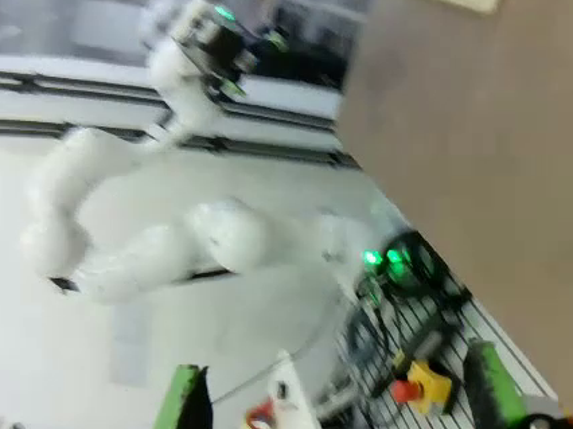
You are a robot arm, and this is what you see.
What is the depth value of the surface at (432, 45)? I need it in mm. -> 698 millimetres.
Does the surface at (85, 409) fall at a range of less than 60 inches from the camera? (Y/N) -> N
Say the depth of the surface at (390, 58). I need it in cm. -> Approximately 82.5 centimetres.
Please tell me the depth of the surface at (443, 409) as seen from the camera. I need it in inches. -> Looks like 29.1 inches.
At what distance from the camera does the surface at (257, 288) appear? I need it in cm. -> 220.0 centimetres, roughly.
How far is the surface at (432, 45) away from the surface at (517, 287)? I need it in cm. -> They're about 40.7 centimetres apart.
